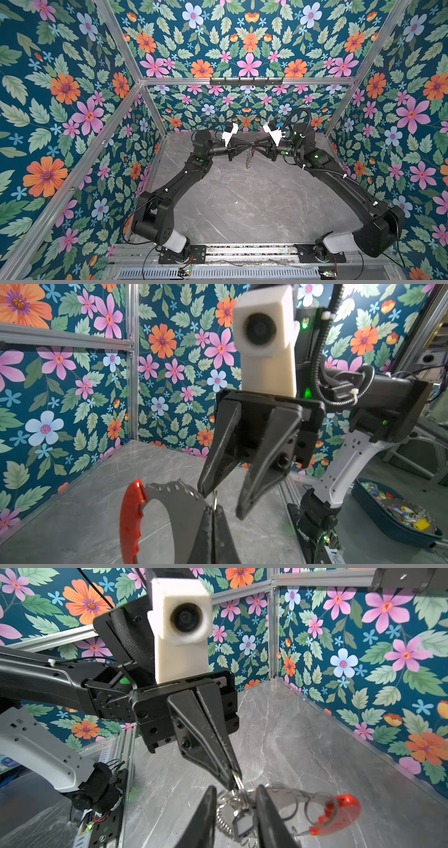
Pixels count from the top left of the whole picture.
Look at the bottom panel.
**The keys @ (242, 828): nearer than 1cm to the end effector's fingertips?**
no

